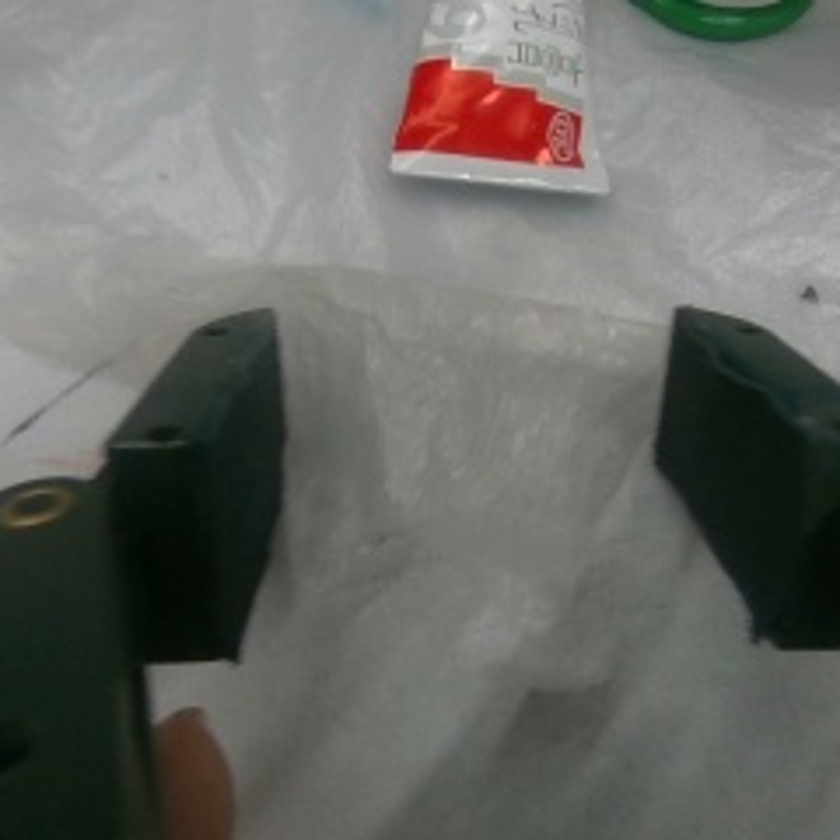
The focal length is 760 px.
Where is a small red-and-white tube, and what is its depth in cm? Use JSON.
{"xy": [498, 106], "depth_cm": 11.6}
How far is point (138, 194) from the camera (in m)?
0.119
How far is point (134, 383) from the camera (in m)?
0.107
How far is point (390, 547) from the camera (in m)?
0.099
